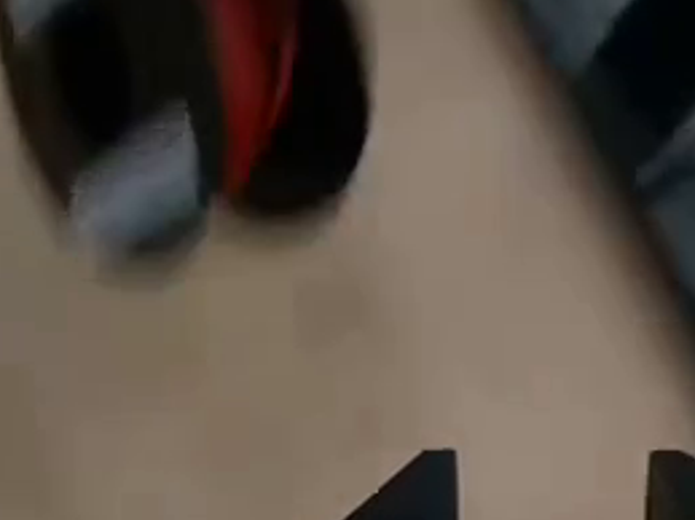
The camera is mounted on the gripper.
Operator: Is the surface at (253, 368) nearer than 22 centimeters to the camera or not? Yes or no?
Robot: no
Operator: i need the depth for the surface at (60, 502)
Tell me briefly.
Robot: It's 28.5 centimeters away.
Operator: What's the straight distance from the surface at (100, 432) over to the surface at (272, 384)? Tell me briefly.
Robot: I get 6.1 centimeters.
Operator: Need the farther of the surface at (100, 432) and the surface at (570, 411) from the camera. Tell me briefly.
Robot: It would be the surface at (570, 411).
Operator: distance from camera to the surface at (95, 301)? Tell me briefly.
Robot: The depth is 32.3 centimeters.
